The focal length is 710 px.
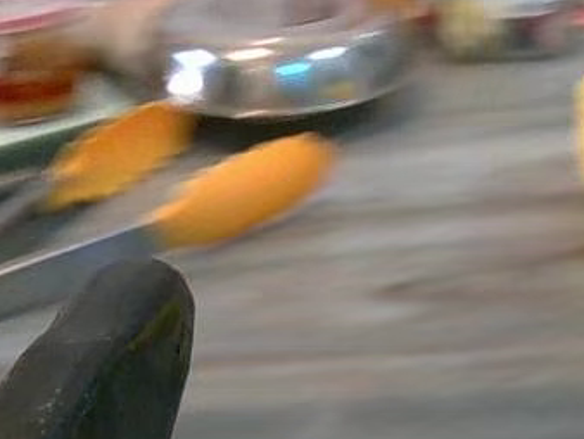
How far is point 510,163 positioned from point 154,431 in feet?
0.961

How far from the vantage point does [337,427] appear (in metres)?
0.204

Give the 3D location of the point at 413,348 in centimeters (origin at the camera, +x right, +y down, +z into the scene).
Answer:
(4.1, 4.3, 23.1)

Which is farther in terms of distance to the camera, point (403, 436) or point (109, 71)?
point (109, 71)

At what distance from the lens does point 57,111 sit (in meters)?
0.406

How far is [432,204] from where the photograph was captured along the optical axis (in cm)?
31.5

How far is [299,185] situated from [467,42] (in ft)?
0.826

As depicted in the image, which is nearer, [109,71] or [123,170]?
[123,170]

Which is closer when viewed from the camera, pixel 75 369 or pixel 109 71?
pixel 75 369

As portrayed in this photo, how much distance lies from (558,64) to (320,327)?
1.074 feet

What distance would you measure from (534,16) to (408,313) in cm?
31.8

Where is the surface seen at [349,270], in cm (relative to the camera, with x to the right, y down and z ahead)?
(2.3, 2.0, 27.6)

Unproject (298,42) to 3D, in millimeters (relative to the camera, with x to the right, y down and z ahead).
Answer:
(4, -95, 388)

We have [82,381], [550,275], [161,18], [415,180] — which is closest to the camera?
[82,381]

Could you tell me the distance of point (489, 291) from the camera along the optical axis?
25.4 centimetres

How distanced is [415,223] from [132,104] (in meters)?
0.202

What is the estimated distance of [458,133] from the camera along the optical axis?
38.6 cm

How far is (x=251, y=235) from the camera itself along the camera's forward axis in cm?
30.6

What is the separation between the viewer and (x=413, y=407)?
0.680ft

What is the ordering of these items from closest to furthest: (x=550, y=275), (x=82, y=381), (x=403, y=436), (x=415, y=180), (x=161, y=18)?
1. (x=82, y=381)
2. (x=403, y=436)
3. (x=550, y=275)
4. (x=415, y=180)
5. (x=161, y=18)

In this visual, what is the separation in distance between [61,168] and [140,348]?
279 mm

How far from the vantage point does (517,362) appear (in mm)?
218

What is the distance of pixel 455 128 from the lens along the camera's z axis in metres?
0.392
